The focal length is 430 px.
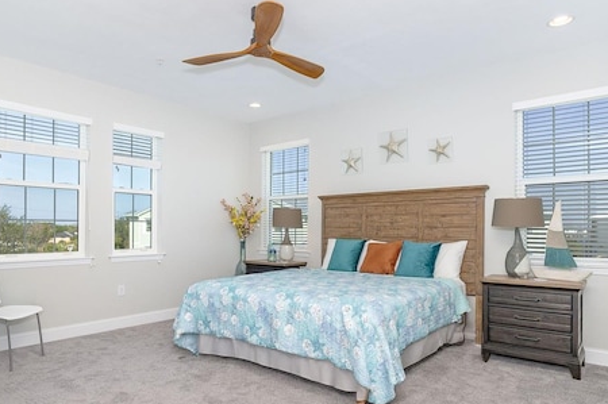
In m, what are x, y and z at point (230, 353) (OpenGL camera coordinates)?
(-0.62, -1.28, -3.56)

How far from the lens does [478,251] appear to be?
4.23 metres

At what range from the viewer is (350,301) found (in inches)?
114

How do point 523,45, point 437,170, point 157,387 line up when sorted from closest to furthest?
1. point 157,387
2. point 523,45
3. point 437,170

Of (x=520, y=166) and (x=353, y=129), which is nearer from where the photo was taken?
(x=520, y=166)

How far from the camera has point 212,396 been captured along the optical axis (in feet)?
9.22

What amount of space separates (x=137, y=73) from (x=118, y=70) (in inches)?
7.1

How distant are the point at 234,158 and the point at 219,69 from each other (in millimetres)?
2027

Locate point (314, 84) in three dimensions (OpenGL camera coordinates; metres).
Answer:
(0.11, 1.29, -4.84)

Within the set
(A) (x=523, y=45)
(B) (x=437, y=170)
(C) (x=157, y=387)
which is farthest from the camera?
(B) (x=437, y=170)

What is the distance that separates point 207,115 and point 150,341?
310cm

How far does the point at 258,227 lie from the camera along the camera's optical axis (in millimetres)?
6277

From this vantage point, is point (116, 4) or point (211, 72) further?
point (211, 72)

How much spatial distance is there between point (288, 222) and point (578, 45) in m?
3.39

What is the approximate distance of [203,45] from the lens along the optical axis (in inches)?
148

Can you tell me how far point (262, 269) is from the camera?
5.46 meters

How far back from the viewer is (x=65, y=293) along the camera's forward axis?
4370mm

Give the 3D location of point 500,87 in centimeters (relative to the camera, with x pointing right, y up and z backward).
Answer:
(190, 110, -428)

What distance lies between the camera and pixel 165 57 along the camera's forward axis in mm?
4066

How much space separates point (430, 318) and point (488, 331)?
581 mm

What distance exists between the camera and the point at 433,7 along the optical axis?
318 centimetres

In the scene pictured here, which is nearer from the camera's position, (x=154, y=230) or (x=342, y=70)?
(x=342, y=70)

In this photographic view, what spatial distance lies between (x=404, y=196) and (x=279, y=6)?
9.06 feet
